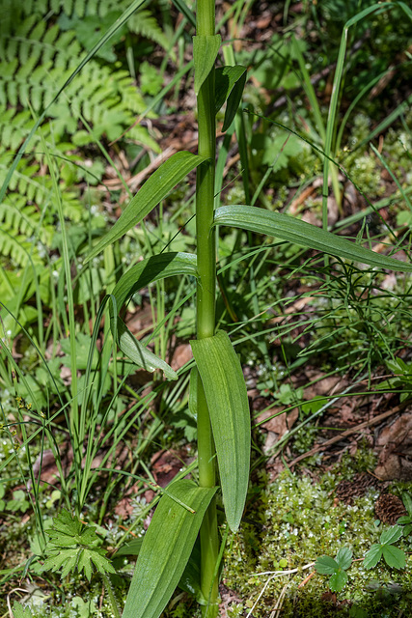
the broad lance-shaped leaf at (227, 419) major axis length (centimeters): 12.8
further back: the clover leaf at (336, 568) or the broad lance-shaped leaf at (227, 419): clover leaf
